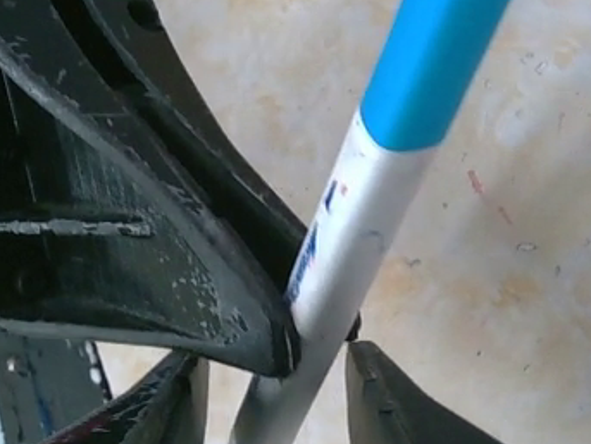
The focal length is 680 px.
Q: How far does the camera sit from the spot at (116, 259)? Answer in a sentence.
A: From where the picture was taken, the spot at (116, 259) is about 0.134 m away.
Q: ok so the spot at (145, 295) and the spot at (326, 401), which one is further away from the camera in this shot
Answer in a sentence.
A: As for the spot at (145, 295) and the spot at (326, 401), the farther away is the spot at (326, 401).
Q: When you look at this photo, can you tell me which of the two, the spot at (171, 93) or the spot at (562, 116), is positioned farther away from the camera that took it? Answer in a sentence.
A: Of the two, the spot at (171, 93) and the spot at (562, 116), the farther is the spot at (562, 116).
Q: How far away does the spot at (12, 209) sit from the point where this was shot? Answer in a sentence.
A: From the lens, the spot at (12, 209) is about 0.148 m away.
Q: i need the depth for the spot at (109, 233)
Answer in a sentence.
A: The image puts the spot at (109, 233) at a depth of 0.129 m.
